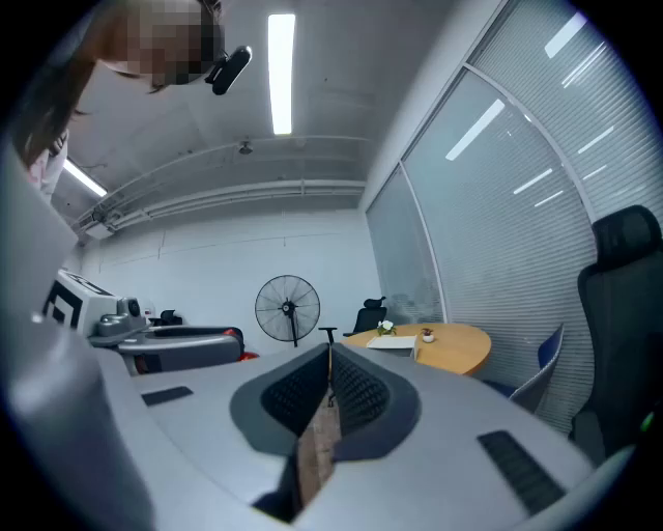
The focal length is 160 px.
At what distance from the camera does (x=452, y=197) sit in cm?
94.1

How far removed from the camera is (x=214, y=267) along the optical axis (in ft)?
6.99

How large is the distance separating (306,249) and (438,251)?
1816mm

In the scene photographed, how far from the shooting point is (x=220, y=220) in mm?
2332

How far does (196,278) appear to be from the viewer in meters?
2.04

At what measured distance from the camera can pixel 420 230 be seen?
1348 millimetres

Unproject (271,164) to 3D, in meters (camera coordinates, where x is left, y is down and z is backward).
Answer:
(1.138, -1.863, -2.419)

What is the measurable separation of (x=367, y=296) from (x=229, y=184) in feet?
9.91

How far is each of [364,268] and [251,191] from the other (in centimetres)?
208.5

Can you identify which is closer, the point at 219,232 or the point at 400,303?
the point at 400,303

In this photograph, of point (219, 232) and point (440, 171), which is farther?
point (219, 232)

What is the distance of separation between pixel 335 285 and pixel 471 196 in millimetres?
1921

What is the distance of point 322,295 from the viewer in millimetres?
2251

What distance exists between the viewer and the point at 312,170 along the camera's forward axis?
2.53m

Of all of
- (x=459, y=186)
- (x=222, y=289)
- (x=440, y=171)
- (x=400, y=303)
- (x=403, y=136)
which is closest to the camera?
(x=459, y=186)

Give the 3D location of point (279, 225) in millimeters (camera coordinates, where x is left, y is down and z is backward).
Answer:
(918, -685, -2452)

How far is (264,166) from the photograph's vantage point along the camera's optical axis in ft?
7.86

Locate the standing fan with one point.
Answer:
(288, 308)
